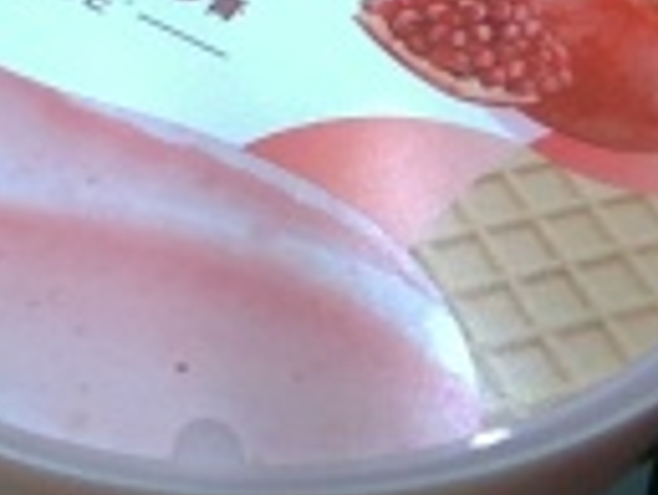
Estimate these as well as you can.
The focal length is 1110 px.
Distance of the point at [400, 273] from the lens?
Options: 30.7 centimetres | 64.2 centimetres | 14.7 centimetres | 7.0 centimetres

7.0 centimetres

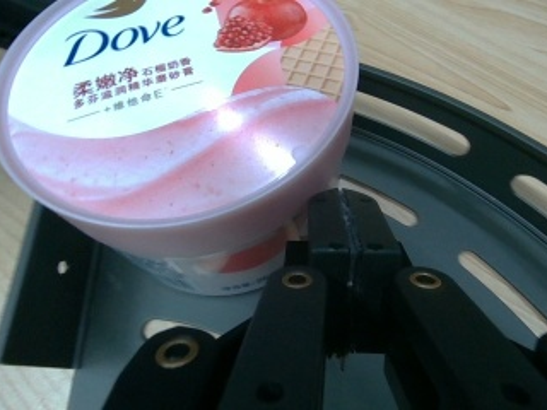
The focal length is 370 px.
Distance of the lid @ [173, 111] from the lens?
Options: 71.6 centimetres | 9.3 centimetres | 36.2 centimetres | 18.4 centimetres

9.3 centimetres

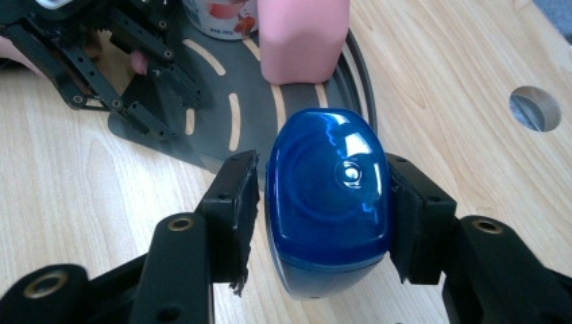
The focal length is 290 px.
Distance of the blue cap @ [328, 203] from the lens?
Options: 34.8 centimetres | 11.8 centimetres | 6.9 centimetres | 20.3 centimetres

6.9 centimetres

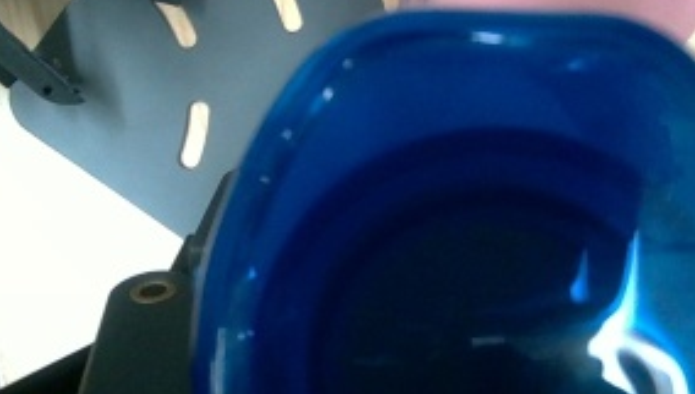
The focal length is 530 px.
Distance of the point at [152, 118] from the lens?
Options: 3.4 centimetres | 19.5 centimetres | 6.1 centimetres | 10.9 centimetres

19.5 centimetres

